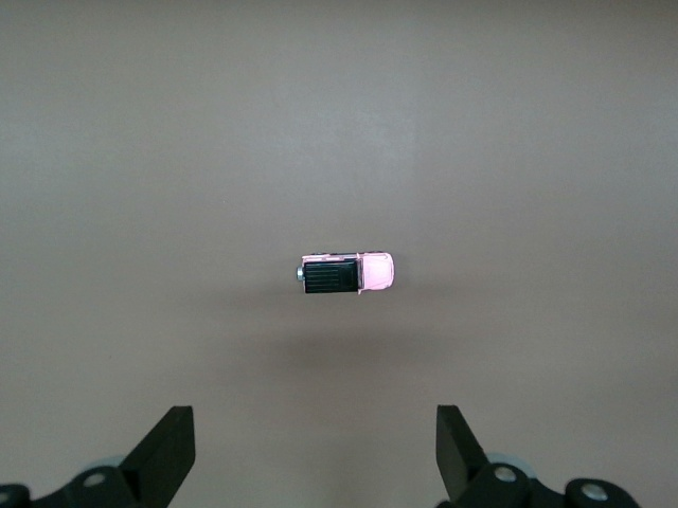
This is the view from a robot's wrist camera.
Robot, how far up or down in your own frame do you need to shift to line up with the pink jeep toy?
Move 0.4 inches up.

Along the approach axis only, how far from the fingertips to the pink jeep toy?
About 14.9 inches, forward only.

